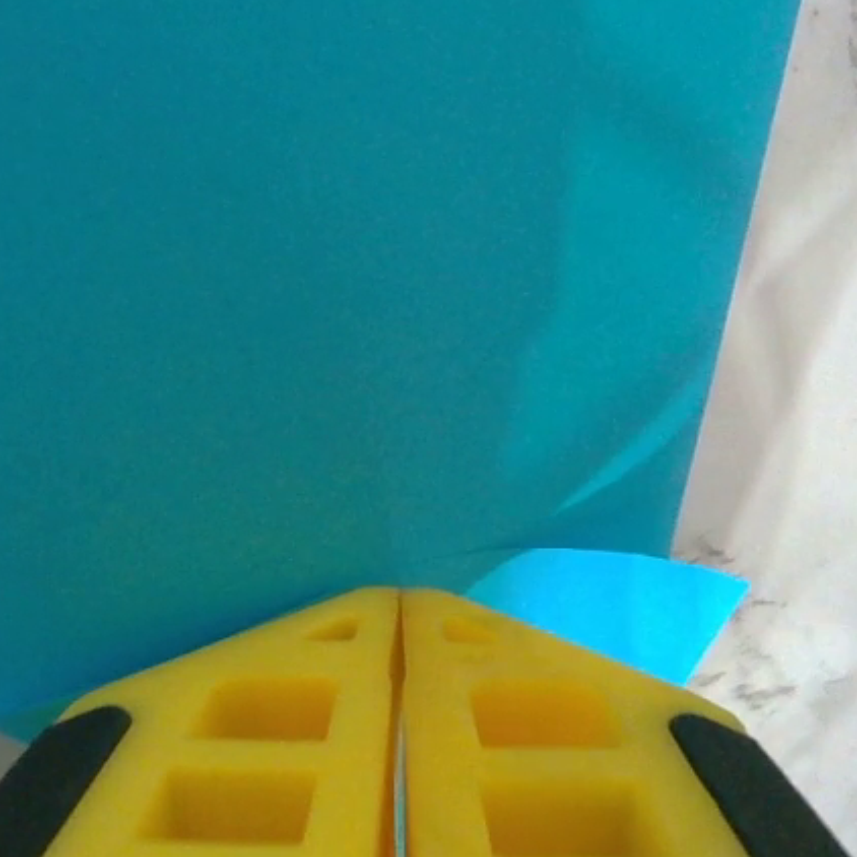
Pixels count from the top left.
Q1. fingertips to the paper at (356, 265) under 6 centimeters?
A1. Yes.

